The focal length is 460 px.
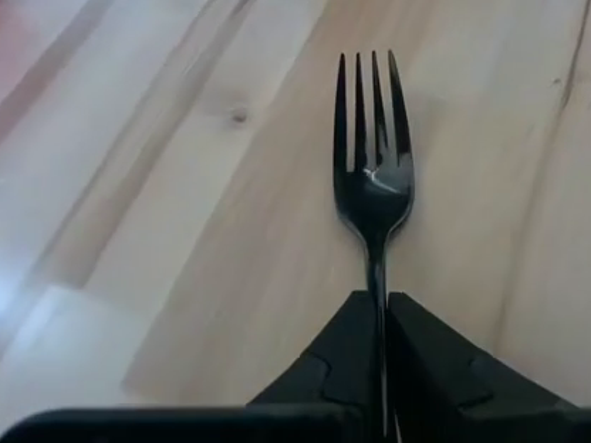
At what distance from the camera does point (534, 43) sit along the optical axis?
0.141 metres

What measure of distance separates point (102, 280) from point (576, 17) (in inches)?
6.72

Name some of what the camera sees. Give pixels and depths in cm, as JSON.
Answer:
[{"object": "tines", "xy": [378, 102], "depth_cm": 14.1}, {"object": "black fork", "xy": [370, 172], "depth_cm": 12.8}]

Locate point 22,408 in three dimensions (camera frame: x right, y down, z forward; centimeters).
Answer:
(-7.3, 5.1, 12.9)

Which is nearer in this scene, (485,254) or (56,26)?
(485,254)

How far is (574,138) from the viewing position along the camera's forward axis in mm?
120

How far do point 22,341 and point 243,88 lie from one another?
10.8 centimetres

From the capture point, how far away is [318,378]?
0.064m

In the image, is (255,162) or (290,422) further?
(255,162)

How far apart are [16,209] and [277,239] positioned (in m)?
0.103

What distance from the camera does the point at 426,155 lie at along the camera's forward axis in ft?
0.432

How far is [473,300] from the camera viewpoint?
10.6 cm

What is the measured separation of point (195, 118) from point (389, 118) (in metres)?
0.072

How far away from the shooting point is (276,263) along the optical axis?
0.421 ft

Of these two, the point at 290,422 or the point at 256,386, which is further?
the point at 256,386

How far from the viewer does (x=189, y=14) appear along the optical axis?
0.679 ft

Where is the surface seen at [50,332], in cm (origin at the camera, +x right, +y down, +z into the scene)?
(-7.1, 3.3, 13.9)

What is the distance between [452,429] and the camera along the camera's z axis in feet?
0.190
